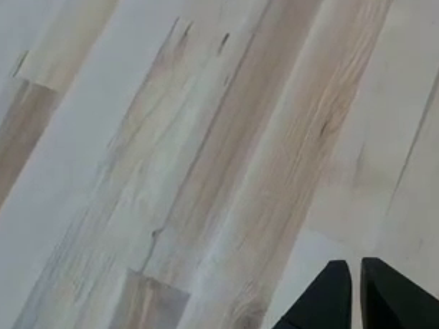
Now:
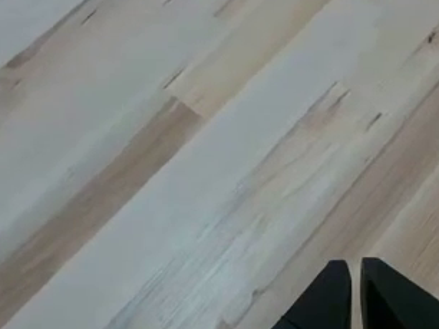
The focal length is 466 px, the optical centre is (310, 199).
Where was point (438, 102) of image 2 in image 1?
[280, 6]
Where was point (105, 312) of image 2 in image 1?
[19, 296]
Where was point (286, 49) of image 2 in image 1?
[122, 2]
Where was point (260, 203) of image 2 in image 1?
[136, 151]
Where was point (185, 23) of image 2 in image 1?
[18, 7]
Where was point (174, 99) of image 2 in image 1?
[27, 83]
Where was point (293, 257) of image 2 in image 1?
[181, 190]
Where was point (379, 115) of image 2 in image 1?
[227, 36]
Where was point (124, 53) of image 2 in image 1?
out of view
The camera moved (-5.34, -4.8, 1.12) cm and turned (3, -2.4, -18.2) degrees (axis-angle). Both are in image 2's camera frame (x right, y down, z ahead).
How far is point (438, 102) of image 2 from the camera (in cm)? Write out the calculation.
In image 1: (280, 6)
Lens distortion: small
Corrected for the turn = (280, 6) rotated by (-3, 2.4, 18.2) degrees = (356, 37)
Parallax in x = 356 - 438 = -82 px
Pixels from centre = 356 - 310 = 46 px
Depth = (focal length * move right - pixels from centre * move ahead) / parallax = (466 * (-5.34) - 46 * 1.12) / (-82) = (-2488.44 - 51.52) / (-82) = -2539.96 / (-82) = 31.0 cm
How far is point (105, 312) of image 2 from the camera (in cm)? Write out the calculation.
In image 1: (19, 296)
Lens distortion: small
Corrected for the turn = (19, 296) rotated by (-3, 2.4, 18.2) degrees = (24, 227)
Parallax in y = 227 - 312 = -85 px
Pixels from centre = 227 - 199 = 28 px
Depth = (focal length * move down - pixels from centre * move ahead) / parallax = (466 * (-4.8) - 28 * 1.12) / (-85) = (-2236.8 - 31.36) / (-85) = -2268.16 / (-85) = 26.7 cm
